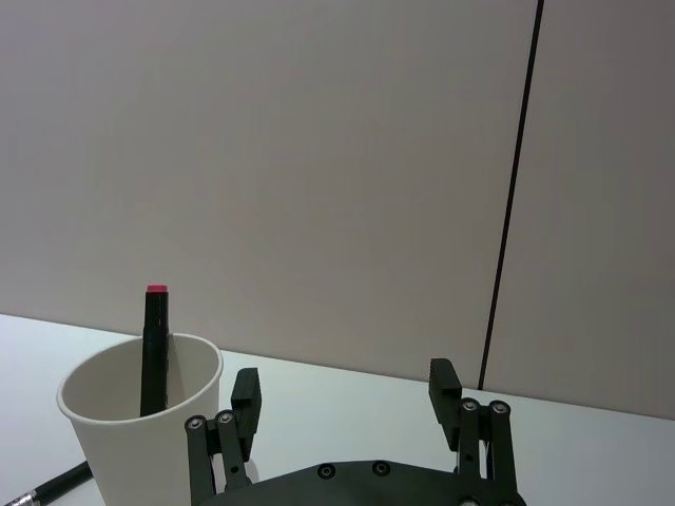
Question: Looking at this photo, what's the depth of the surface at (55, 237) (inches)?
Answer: Roughly 18.5 in.

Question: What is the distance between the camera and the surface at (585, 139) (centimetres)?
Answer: Roughly 30.5 cm.

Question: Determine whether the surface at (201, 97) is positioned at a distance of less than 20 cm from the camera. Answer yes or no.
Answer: No.

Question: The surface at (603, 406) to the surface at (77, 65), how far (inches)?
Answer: Roughly 23.1 in.

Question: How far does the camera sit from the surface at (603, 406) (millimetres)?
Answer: Roughly 381 mm.

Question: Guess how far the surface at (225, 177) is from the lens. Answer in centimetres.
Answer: Roughly 39.1 cm.

